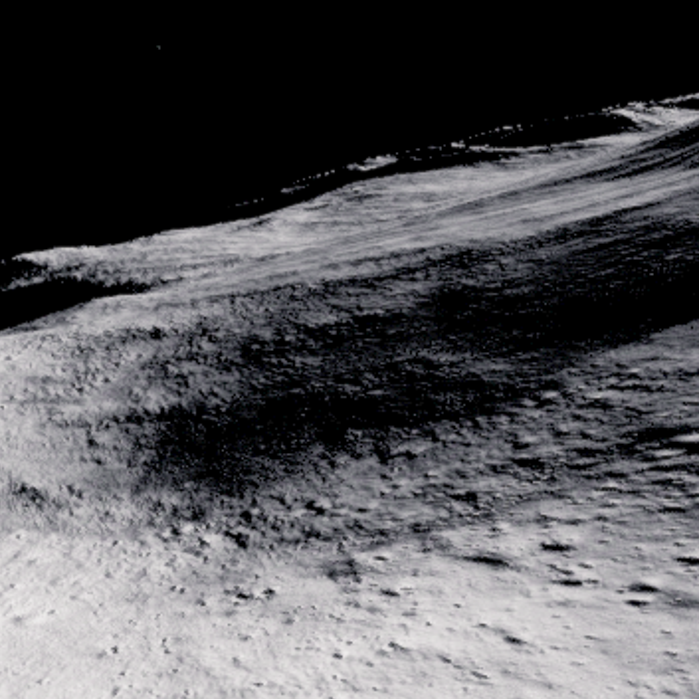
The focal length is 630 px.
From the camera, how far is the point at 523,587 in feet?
58.9

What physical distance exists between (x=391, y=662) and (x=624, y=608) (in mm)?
5659

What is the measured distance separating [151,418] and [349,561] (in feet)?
123

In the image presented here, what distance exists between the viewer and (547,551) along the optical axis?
19966 mm

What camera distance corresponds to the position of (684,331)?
1552 inches

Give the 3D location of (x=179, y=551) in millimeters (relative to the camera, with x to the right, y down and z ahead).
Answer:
(-9401, 11178, 33468)

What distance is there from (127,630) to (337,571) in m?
8.38

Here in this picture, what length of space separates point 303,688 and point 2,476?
43.4 meters

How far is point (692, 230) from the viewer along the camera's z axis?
5740cm

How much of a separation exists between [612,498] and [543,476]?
4.78 meters

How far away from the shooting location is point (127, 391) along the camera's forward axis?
64673mm

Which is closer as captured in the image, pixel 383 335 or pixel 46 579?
pixel 46 579

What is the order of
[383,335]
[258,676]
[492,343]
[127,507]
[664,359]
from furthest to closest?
[383,335] > [492,343] > [127,507] > [664,359] > [258,676]

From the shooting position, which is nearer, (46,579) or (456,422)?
(46,579)

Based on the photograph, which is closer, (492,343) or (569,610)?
(569,610)

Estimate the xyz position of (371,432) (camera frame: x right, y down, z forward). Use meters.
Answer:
(1.32, 5.75, 42.36)

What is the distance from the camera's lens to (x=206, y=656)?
18.7m

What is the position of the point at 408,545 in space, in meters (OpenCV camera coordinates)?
(2.25, 7.77, 24.61)

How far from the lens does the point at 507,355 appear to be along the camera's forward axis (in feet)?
156

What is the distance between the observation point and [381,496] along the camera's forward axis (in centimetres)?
3214

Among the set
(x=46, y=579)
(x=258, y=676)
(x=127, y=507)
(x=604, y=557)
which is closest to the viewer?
(x=258, y=676)

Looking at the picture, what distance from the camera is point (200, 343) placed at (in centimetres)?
7643

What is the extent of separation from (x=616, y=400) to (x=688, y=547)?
54.5ft
